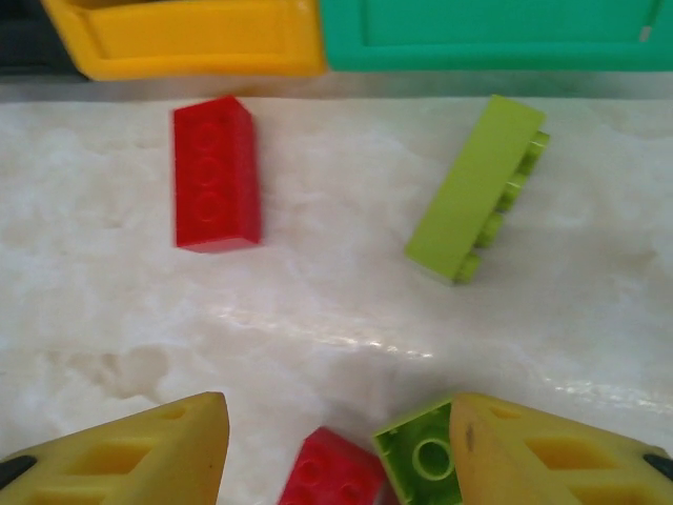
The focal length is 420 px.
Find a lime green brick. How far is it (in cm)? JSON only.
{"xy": [494, 165], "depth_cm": 13.7}
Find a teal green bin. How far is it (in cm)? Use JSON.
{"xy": [370, 34], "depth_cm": 14.7}
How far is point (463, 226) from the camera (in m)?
0.14
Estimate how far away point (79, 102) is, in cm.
23.5
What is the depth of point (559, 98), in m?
0.17
